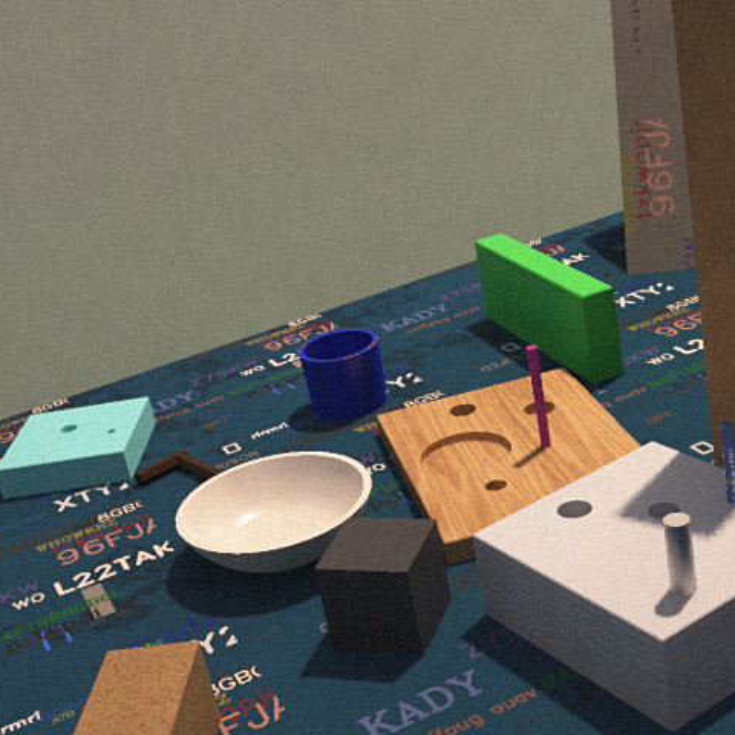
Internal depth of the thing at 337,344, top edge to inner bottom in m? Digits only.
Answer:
0.028
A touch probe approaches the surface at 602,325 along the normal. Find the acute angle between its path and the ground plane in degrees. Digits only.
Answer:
0
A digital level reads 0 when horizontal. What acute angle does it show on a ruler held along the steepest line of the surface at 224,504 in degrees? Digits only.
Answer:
53
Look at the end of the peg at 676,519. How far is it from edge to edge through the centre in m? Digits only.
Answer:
0.008
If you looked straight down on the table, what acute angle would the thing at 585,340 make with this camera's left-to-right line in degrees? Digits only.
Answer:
69
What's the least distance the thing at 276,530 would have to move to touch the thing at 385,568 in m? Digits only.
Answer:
0.017
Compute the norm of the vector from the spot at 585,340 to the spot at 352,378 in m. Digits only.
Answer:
0.112
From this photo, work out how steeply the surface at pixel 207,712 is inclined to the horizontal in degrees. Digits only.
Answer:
90
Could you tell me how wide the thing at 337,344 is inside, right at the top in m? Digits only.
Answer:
0.035
